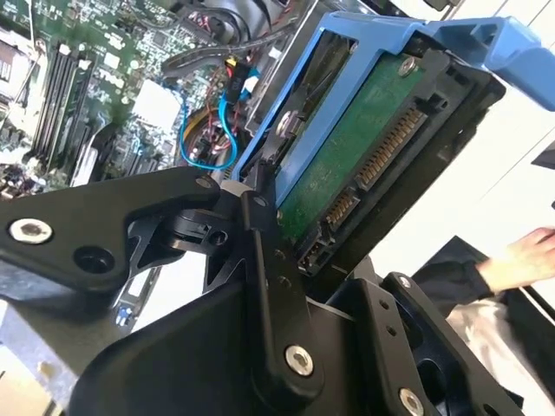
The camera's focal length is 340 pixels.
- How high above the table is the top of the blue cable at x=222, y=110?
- Its top is 11.1 cm up.
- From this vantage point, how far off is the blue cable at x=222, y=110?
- About 28.9 cm.
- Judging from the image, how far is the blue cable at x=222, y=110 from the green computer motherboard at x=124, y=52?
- My estimate is 15.6 cm.
